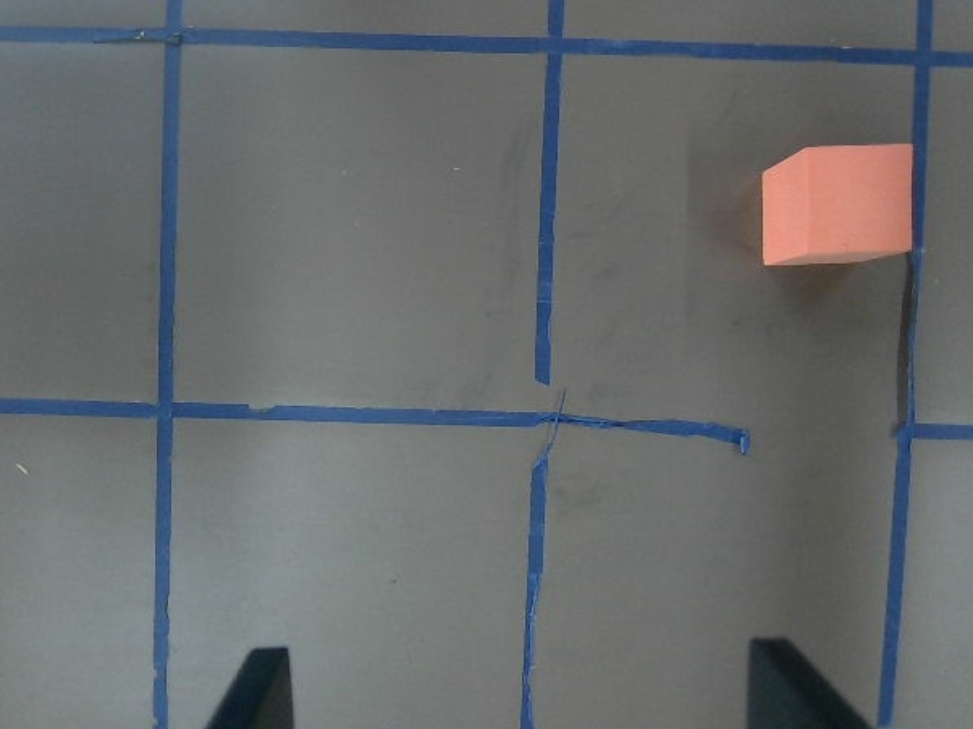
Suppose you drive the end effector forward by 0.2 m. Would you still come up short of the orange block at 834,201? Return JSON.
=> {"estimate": true}
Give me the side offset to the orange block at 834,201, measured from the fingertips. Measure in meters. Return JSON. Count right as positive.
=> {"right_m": 0.199}
